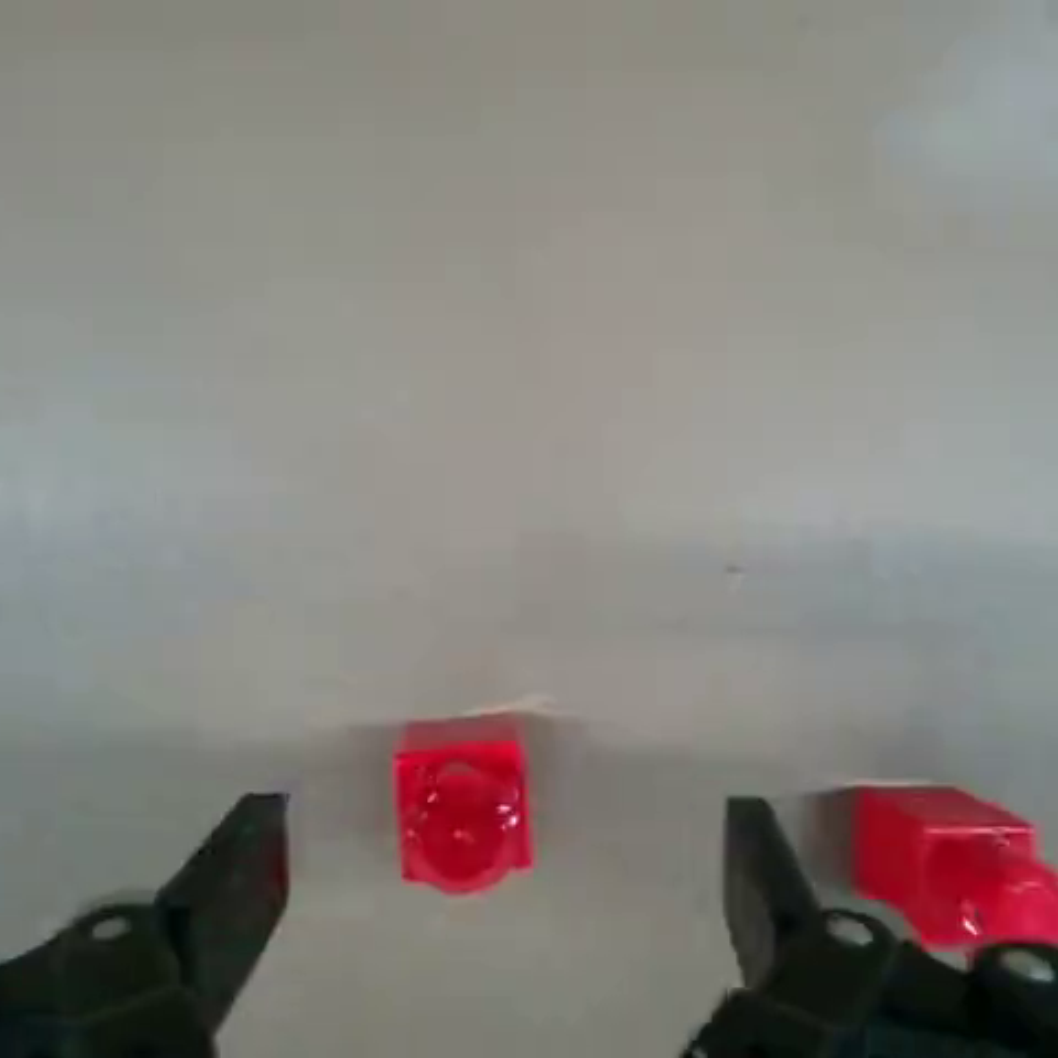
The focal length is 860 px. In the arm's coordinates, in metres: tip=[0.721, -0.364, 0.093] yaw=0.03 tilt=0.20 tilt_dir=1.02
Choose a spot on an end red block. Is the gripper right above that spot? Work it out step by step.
End red block: pixel (466, 814)
Spot straight below the gripper: (501, 761)
Gap right in the picture: about -0.008 m
Gap up in the picture: about -0.011 m
Picture right, in the arm's axes = (cos(yaw), sin(yaw)) = (cos(0.03), sin(0.03)) = (1.000, 0.030)
Picture up, in the arm's axes = (-sin(yaw), cos(yaw)) = (-0.030, 1.000)
Move = gap right * picture right + gap up * picture up = -0.008 * (1.000, 0.030) + (-0.011) * (-0.030, 1.000) = (-0.008, -0.011) m
Target = tip + move = (0.721, -0.364) + (-0.008, -0.011) = (0.713, -0.375) m
Distance to move = sqrt((-0.008)^2 + (-0.011)^2) = 0.014 m
Lined up (within 0.02 m)? 0.014 < 0.02, so yes
